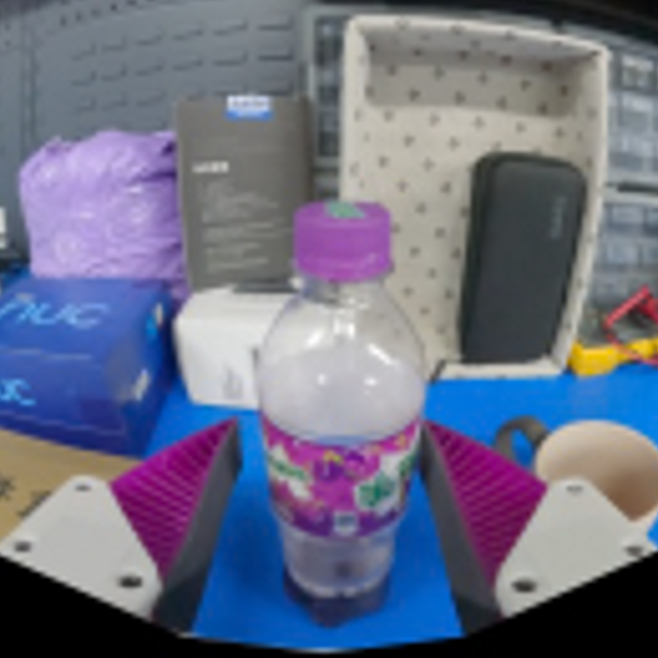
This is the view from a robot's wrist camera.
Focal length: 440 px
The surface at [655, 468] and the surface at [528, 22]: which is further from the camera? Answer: Comparing how far the surface at [655, 468] and the surface at [528, 22] are from the camera, the farther is the surface at [528, 22].
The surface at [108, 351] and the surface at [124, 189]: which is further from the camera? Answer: Comparing how far the surface at [108, 351] and the surface at [124, 189] are from the camera, the farther is the surface at [124, 189].
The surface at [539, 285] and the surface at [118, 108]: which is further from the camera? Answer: Comparing how far the surface at [539, 285] and the surface at [118, 108] are from the camera, the farther is the surface at [118, 108].
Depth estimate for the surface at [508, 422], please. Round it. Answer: The surface at [508, 422] has a depth from the camera of 29 cm.
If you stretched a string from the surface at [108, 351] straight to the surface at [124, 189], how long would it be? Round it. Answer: A straight line from the surface at [108, 351] to the surface at [124, 189] would be 20 cm long.
